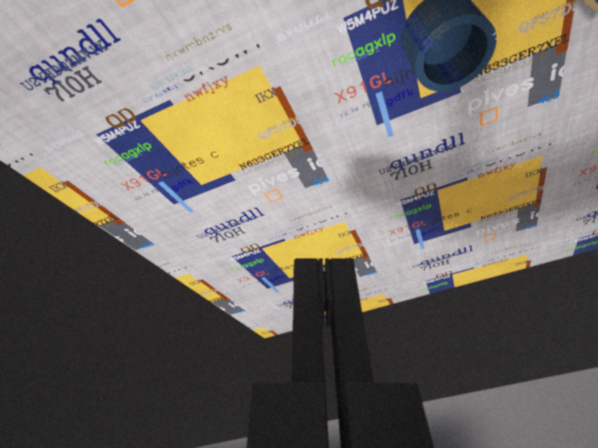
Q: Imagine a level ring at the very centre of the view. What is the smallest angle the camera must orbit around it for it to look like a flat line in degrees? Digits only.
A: 37
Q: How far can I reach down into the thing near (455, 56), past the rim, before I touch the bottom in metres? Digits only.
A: 0.020
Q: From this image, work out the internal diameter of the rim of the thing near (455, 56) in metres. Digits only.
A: 0.031
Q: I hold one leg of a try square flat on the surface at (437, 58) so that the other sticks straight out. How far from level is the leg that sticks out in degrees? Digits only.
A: 90
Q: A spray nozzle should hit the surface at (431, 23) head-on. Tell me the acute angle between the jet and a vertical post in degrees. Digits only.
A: 90
